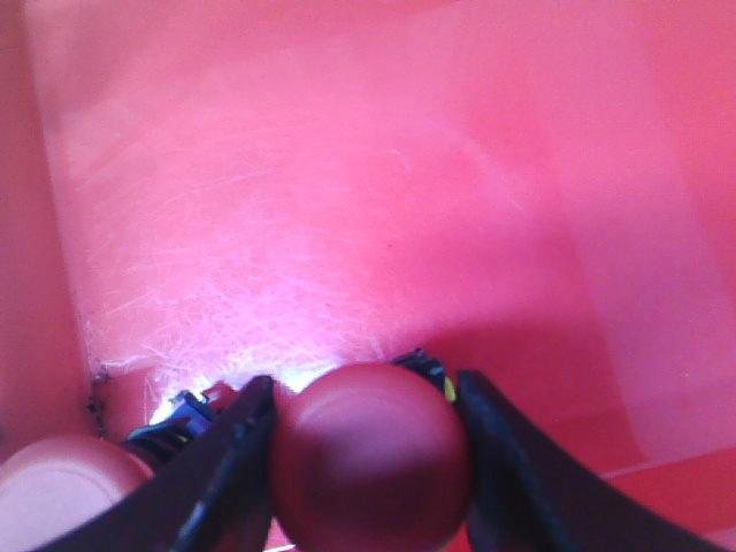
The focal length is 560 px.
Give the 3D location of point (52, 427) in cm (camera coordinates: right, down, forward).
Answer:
(-9.4, 5.0, 17.2)

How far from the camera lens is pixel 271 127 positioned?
0.20m

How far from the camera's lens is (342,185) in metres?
0.19

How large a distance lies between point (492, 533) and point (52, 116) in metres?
0.20

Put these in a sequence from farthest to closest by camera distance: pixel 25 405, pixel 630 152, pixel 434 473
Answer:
pixel 630 152 → pixel 25 405 → pixel 434 473

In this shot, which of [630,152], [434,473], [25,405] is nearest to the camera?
[434,473]

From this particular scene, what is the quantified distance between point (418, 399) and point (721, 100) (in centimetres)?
16.1

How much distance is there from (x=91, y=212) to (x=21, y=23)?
74 millimetres

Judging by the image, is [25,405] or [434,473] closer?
[434,473]

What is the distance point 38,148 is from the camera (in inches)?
7.81

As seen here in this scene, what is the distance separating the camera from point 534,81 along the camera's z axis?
0.638 feet

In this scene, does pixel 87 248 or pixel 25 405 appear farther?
pixel 87 248

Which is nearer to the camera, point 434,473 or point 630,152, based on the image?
point 434,473

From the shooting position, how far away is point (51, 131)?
20.2 cm

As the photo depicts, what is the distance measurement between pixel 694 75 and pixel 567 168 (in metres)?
0.05

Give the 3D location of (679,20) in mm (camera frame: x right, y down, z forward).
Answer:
(107, -82, 193)

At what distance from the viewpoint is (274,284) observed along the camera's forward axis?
190 mm

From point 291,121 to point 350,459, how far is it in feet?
0.44

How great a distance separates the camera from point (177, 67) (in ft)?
0.67

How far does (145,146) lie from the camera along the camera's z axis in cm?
20.0

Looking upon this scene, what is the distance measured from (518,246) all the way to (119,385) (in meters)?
0.14

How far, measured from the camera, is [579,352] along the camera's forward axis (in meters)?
0.18

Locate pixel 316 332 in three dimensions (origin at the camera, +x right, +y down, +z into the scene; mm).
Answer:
(-16, 23, 187)
